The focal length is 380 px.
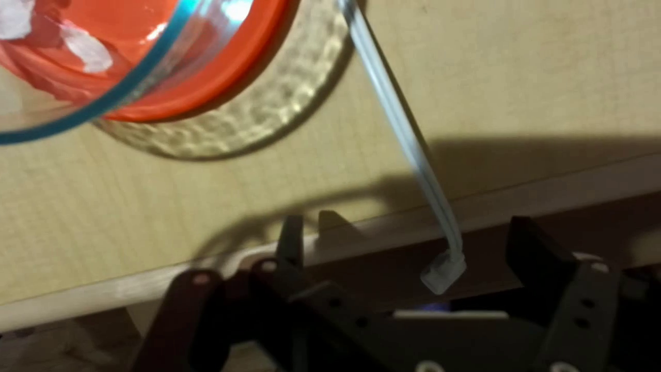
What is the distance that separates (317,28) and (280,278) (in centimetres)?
10.3

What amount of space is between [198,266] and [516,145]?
16.6 cm

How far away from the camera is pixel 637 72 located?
166 mm

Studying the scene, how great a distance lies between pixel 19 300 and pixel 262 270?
18.4 cm

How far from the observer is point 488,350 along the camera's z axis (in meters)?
0.09

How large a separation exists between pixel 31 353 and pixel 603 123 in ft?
5.32

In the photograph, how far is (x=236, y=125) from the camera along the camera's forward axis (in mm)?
170

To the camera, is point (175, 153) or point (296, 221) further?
point (175, 153)

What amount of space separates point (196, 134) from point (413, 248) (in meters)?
0.13

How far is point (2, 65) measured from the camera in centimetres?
16.0

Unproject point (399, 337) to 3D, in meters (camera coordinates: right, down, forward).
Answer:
(0.014, 0.031, 0.079)

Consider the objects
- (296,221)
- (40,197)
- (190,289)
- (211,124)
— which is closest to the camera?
(190,289)

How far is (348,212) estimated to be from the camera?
18.4 centimetres

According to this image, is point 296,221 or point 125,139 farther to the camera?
point 125,139

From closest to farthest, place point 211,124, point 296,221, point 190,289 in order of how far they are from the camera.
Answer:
point 190,289 < point 296,221 < point 211,124

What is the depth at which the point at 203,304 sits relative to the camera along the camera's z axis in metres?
0.10

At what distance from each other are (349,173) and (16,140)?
12.0cm

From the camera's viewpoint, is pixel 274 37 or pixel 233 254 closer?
pixel 274 37

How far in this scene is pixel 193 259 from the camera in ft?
0.64

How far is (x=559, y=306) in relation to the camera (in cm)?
9.1

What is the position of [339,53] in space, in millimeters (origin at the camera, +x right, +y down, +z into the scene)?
(3, -56, 160)

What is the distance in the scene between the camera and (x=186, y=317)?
92 millimetres

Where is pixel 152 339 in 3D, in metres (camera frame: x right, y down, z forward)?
(-0.041, 0.034, 0.086)
